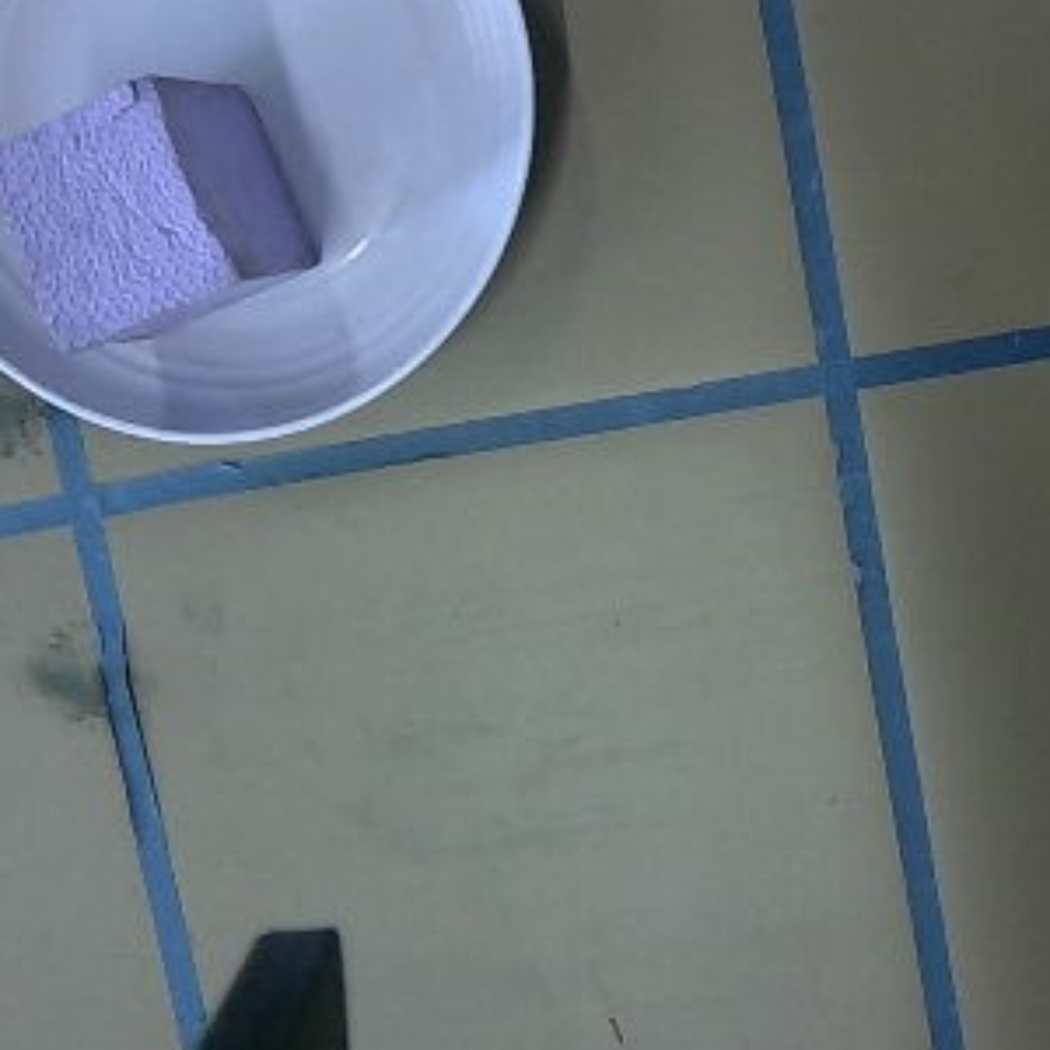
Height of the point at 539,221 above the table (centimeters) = 0.0
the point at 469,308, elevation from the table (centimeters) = 2.4
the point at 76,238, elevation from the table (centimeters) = 6.6
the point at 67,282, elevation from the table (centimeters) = 6.5
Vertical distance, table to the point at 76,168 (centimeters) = 6.7
